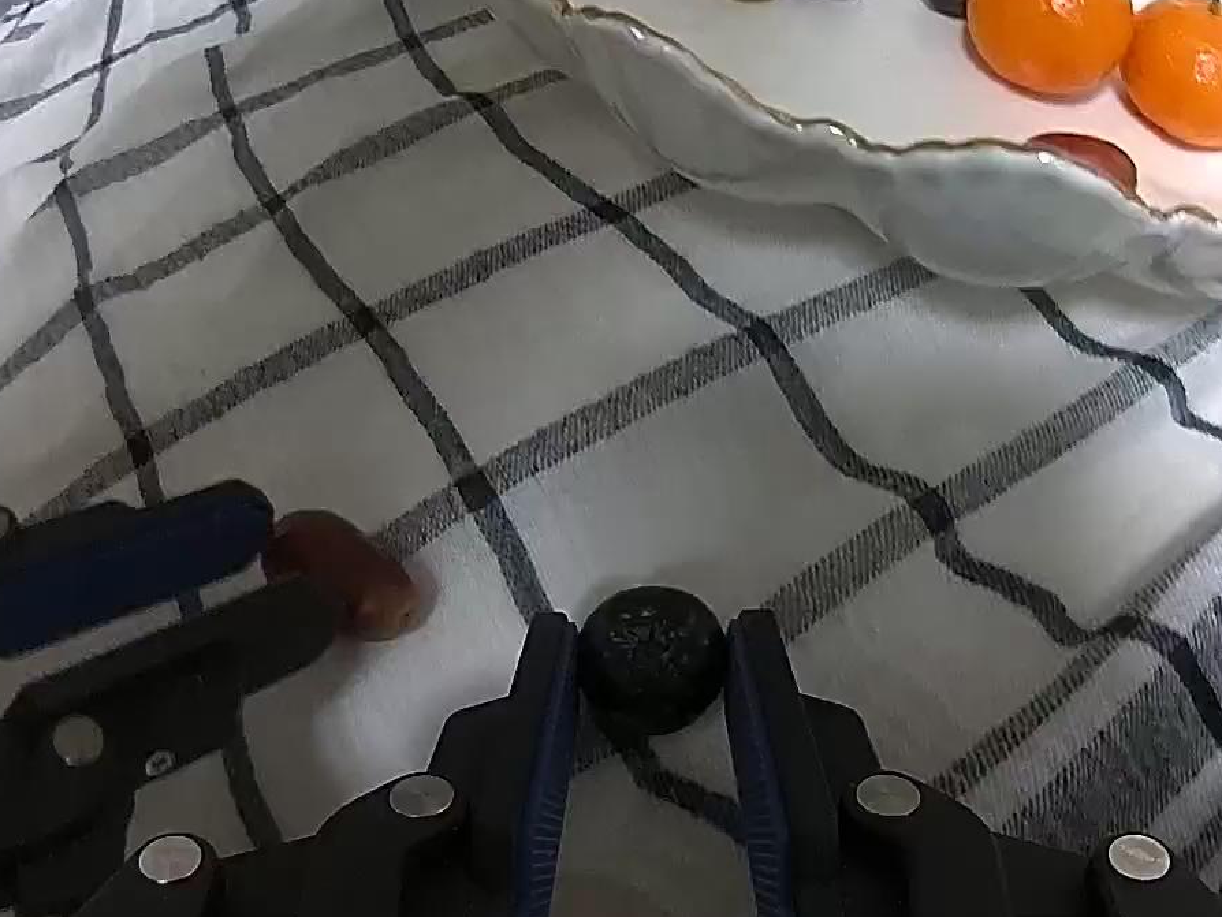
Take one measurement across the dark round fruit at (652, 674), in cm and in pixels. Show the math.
Physical size ≈ 2.2 cm
Edges: (652, 586), (652, 734)
Size in the image = 734 - 586 = 148 px
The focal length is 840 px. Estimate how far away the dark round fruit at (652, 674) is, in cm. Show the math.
Distance = focal length × physical size / size in the image = 840 × 2.2 / 148 = 12.5 cm
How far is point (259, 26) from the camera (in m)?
0.248
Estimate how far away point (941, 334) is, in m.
0.168
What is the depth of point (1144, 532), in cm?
14.3
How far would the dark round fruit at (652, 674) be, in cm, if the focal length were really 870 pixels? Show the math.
Distance = focal length × physical size / size in the image = 870 × 2.2 / 148 = 12.9 cm
